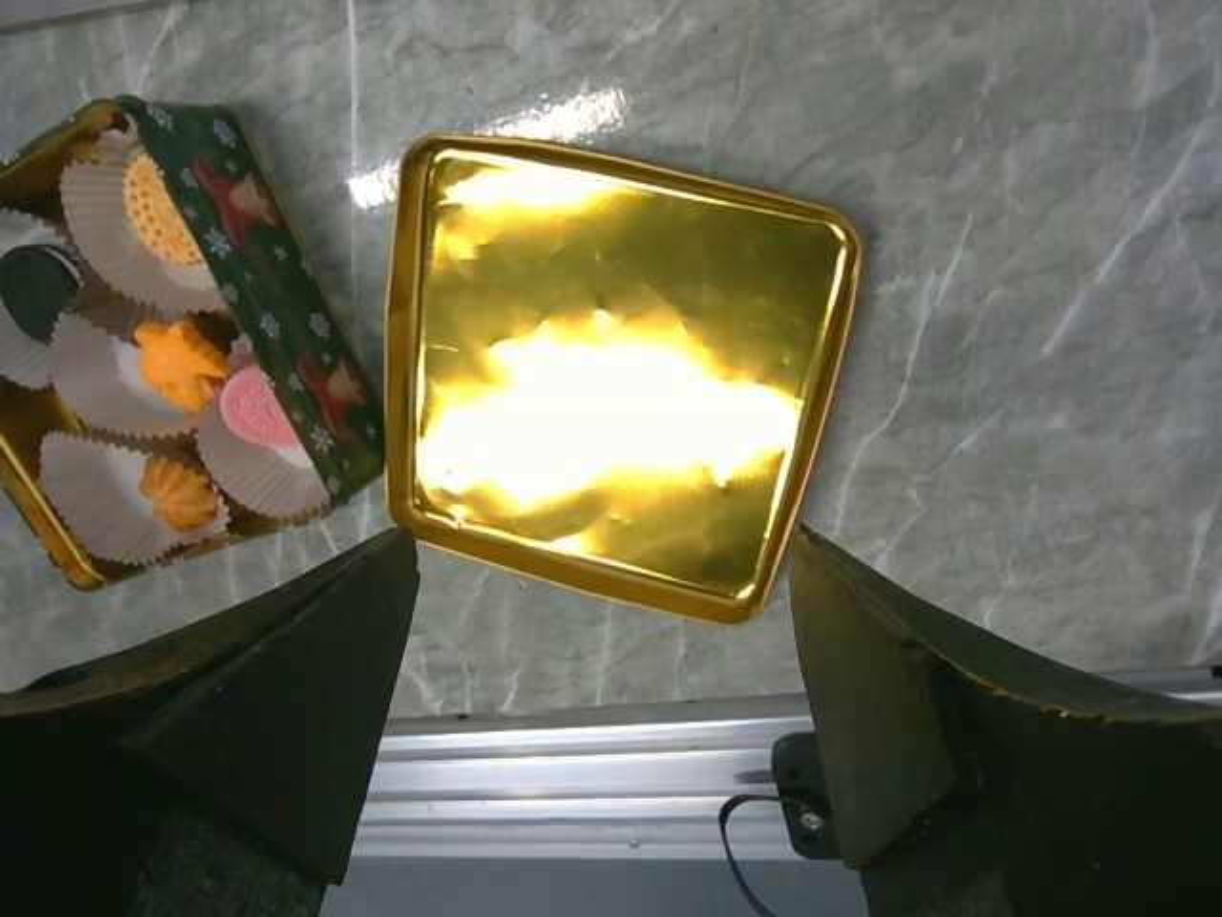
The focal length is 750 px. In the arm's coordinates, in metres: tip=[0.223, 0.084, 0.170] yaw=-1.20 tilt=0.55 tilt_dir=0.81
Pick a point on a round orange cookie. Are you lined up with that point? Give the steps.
Round orange cookie: pixel (155, 218)
Spot straight below the gripper: (718, 355)
Gap right in the picture ≈ -0.235 m
Gap up in the picture ≈ 0.049 m
Picture right, in the arm's axes = (cos(yaw), sin(yaw)) = (cos(-1.20), sin(-1.20)) = (0.362, -0.932)
Picture up, in the arm's axes = (-sin(yaw), cos(yaw)) = (0.932, 0.362)
Move = gap right × picture right + gap up × picture up = -0.235 × (0.362, -0.932) + 0.049 × (0.932, 0.362) = (-0.039, 0.237) m
Target = tip + move = (0.223, 0.084) + (-0.039, 0.237) = (0.184, 0.321) m
Length of the move = √((-0.039)² + 0.237²) = 0.240 m
Lined up (within 0.02 m)? 0.240 ≥ 0.02, so no
